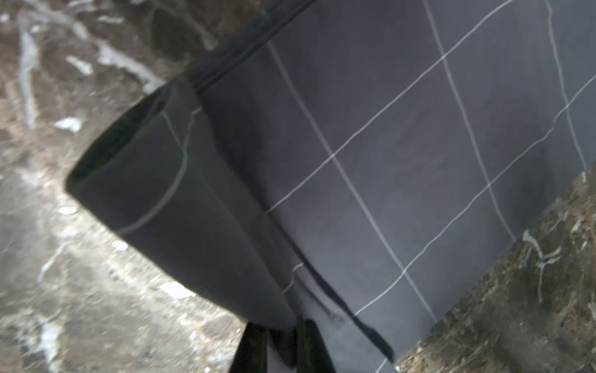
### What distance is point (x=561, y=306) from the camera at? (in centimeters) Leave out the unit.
29.5

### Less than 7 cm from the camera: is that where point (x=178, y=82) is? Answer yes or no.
no

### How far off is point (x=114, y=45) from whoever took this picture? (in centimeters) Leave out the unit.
10.6

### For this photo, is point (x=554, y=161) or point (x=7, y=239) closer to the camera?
point (x=7, y=239)

